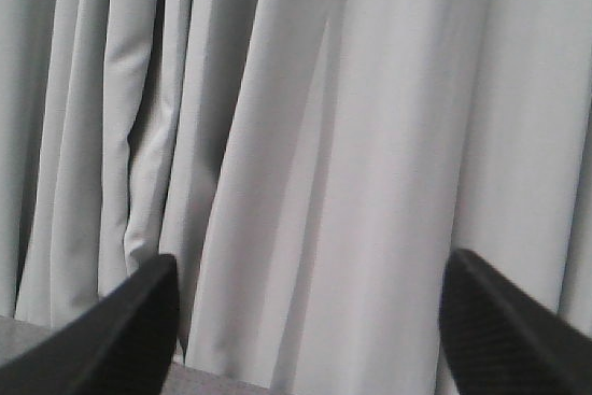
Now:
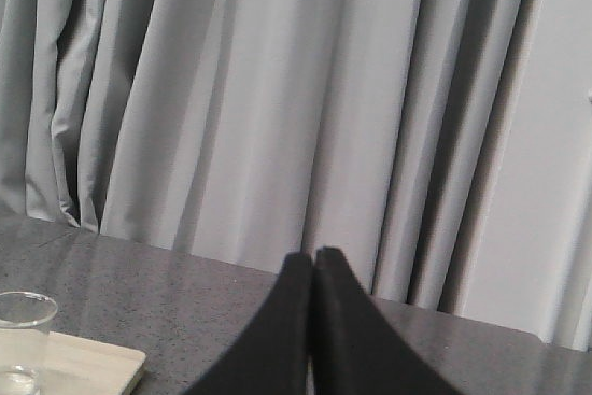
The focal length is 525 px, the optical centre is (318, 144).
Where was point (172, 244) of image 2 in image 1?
[271, 379]
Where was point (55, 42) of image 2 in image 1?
[125, 140]
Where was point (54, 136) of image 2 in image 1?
[128, 253]
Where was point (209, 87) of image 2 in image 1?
[309, 181]
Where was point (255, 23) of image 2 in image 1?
[364, 98]
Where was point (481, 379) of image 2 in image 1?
out of view
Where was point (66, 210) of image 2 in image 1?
hidden
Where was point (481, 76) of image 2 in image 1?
out of view
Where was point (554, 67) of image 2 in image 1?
out of view
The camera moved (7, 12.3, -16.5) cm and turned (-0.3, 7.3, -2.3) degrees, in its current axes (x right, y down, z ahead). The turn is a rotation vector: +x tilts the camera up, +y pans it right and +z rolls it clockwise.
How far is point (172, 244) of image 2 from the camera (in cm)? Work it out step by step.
Same point in image 1: (271, 379)
Lens distortion: small
Corrected for the turn = (271, 379) rotated by (0.3, -7.3, 2.3) degrees = (193, 377)
Parallax in y = 377 − 244 = 133 px
Pixels from centre = 377 − 144 = 233 px
Depth = (focal length × move down − pixels from centre × move ahead) / parallax = (525 × 12.3 − 233 × (-16.5)) / 133 = (6457.5 − (-3844.5)) / 133 = 10302 / 133 = 77.5 cm
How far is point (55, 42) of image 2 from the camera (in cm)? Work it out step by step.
Same point in image 1: (125, 140)
Lens distortion: small
Corrected for the turn = (125, 140) rotated by (0.3, -7.3, 2.3) degrees = (45, 127)
Parallax in y = 127 − 42 = 85 px
Pixels from centre = 127 − 144 = -17 px
Depth = (focal length × move down − pixels from centre × move ahead) / parallax = (525 × 12.3 − (-17) × (-16.5)) / 85 = (6457.5 − 280.5) / 85 = 6177 / 85 = 72.7 cm
